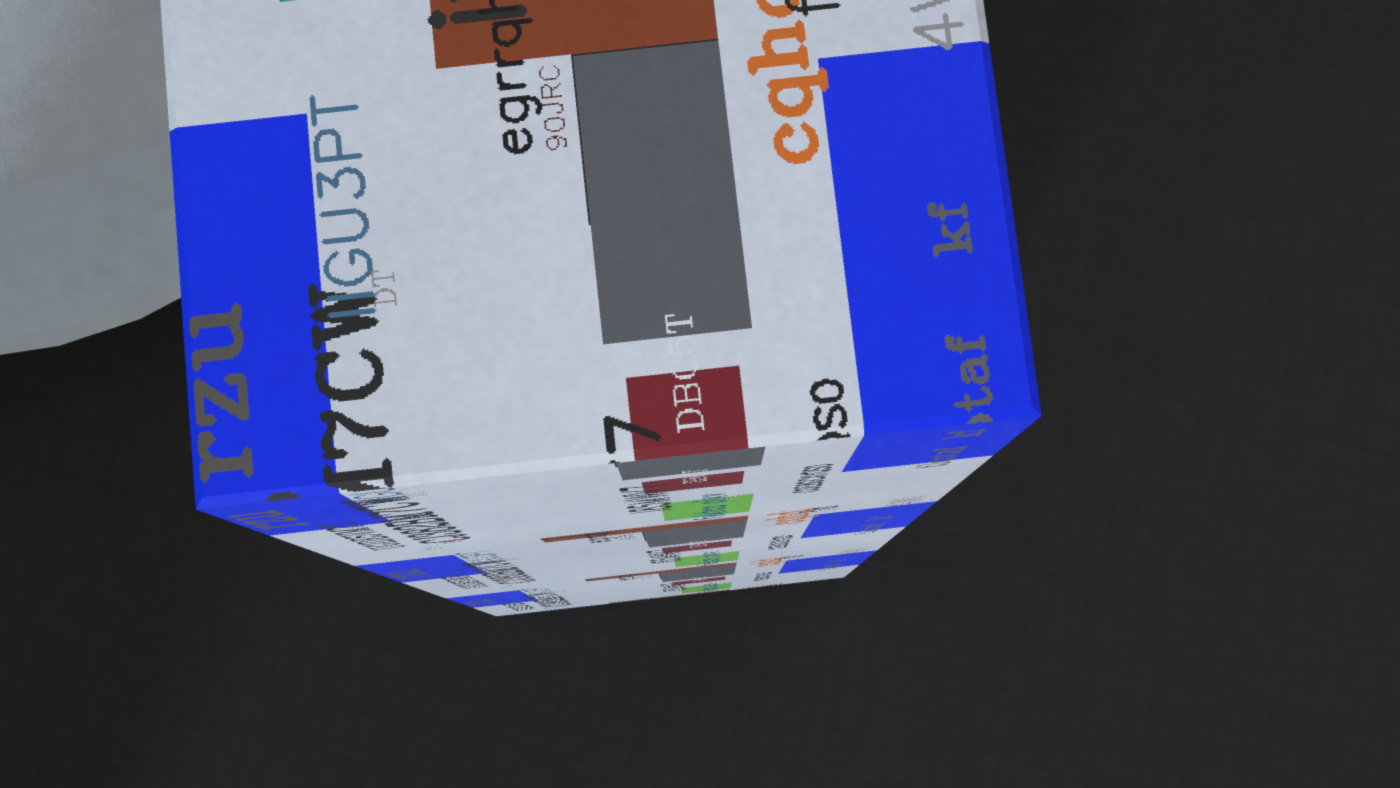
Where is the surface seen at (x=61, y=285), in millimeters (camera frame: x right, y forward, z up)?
(-119, 354, 20)

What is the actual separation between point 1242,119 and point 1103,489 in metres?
0.080

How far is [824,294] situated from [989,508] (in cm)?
22.2

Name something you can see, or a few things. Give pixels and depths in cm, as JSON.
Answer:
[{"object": "box", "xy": [592, 284], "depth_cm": 15.0}]

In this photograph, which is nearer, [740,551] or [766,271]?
[766,271]

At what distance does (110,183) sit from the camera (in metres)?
0.369

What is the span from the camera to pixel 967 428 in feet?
0.499

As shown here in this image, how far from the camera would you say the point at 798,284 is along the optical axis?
150 mm

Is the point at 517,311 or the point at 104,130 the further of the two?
the point at 104,130

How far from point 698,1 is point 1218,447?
239mm

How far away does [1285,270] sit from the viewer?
372 millimetres

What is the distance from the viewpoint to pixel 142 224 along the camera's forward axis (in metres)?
0.360

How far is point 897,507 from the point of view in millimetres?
219

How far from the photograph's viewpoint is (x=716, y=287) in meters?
0.150

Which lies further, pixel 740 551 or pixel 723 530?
pixel 740 551

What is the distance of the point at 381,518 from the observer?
0.170 m

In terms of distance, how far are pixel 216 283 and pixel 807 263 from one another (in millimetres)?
47

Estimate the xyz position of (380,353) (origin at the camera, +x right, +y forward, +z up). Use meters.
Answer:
(-0.025, 0.149, 0.003)
